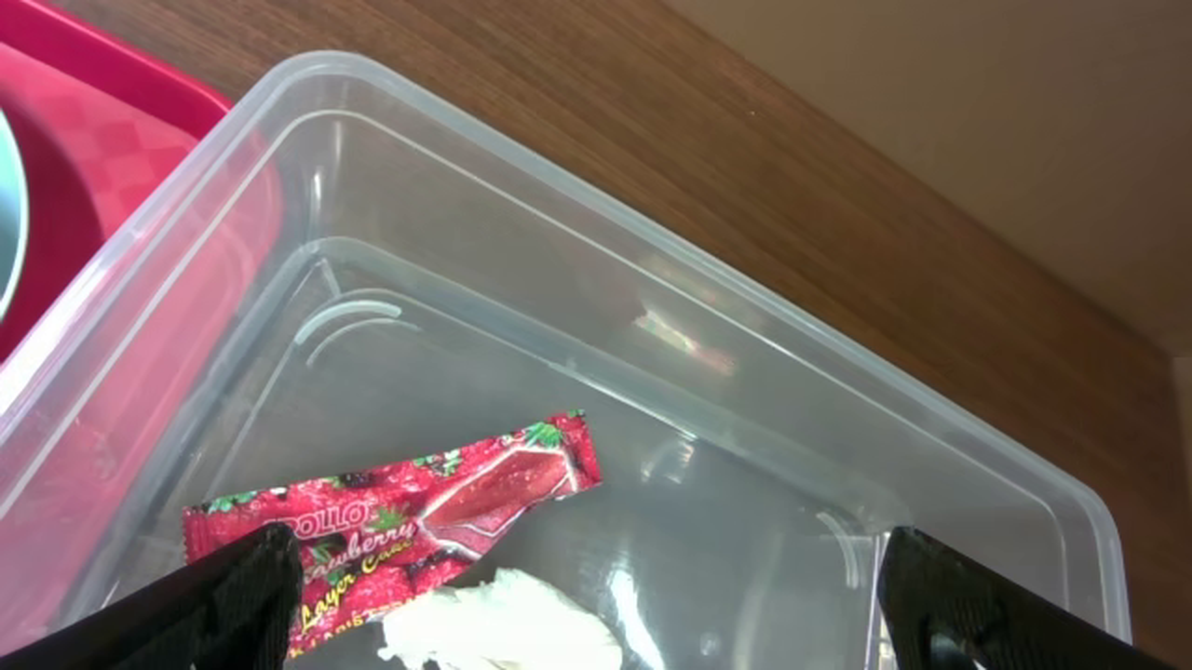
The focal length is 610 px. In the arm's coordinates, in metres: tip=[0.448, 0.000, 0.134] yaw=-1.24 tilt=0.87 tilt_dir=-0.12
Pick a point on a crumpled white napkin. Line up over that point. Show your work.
Crumpled white napkin: at (496, 624)
Spot straight below the gripper: (426, 544)
Gap right in the picture ~ 0.024 m
Gap up in the picture ~ -0.024 m
Picture right, in the arm's axes = (cos(yaw), sin(yaw)) = (cos(-1.24), sin(-1.24)) = (0.325, -0.946)
Picture up, in the arm's axes = (-sin(yaw), cos(yaw)) = (0.946, 0.325)
Move = gap right * picture right + gap up * picture up = 0.024 * (0.325, -0.946) + (-0.024) * (0.946, 0.325) = (-0.015, -0.031) m
Target = tip + move = (0.448, 0.000) + (-0.015, -0.031) = (0.433, -0.031) m
Length of the move = sqrt((-0.015)**2 + (-0.031)**2) = 0.034 m
Lined up before moving (within 0.02 m)? 0.034 >= 0.02, so no
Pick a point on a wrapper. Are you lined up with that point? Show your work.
Wrapper: at (403, 494)
Spot straight below the gripper: (426, 544)
Gap right in the picture ~ -0.008 m
Gap up in the picture ~ 0.017 m
Picture right, in the arm's axes = (cos(yaw), sin(yaw)) = (cos(-1.24), sin(-1.24)) = (0.325, -0.946)
Picture up, in the arm's axes = (-sin(yaw), cos(yaw)) = (0.946, 0.325)
Move = gap right * picture right + gap up * picture up = -0.008 * (0.325, -0.946) + 0.017 * (0.946, 0.325) = (0.013, 0.013) m
Target = tip + move = (0.448, 0.000) + (0.013, 0.013) = (0.461, 0.013) m
Length of the move = sqrt(0.013**2 + 0.013**2) = 0.018 m
Lined up (within 0.02 m)? 0.018 < 0.02, so yes
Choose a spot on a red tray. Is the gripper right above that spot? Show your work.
Red tray: at (112, 129)
Spot straight below the gripper: (426, 544)
Gap right in the picture ~ -0.115 m
Gap up in the picture ~ 0.136 m
Picture right, in the arm's axes = (cos(yaw), sin(yaw)) = (cos(-1.24), sin(-1.24)) = (0.325, -0.946)
Picture up, in the arm's axes = (-sin(yaw), cos(yaw)) = (0.946, 0.325)
Move = gap right * picture right + gap up * picture up = -0.115 * (0.325, -0.946) + 0.136 * (0.946, 0.325) = (0.091, 0.153) m
Target = tip + move = (0.448, 0.000) + (0.091, 0.153) = (0.539, 0.153) m
Length of the move = sqrt(0.091**2 + 0.153**2) = 0.178 m
Lined up (within 0.02 m)? 0.178 >= 0.02, so no
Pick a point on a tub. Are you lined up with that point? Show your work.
Tub: at (747, 319)
Spot straight below the gripper: (426, 544)
Gap right in the picture ~ 0.077 m
Gap up in the picture ~ 0.068 m
Picture right, in the arm's axes = (cos(yaw), sin(yaw)) = (cos(-1.24), sin(-1.24)) = (0.325, -0.946)
Picture up, in the arm's axes = (-sin(yaw), cos(yaw)) = (0.946, 0.325)
Move = gap right * picture right + gap up * picture up = 0.077 * (0.325, -0.946) + 0.068 * (0.946, 0.325) = (0.089, -0.051) m
Target = tip + move = (0.448, 0.000) + (0.089, -0.051) = (0.537, -0.051) m
Length of the move = sqrt(0.089**2 + (-0.051)**2) = 0.103 m
Lined up (within 0.02 m)? 0.103 >= 0.02, so no
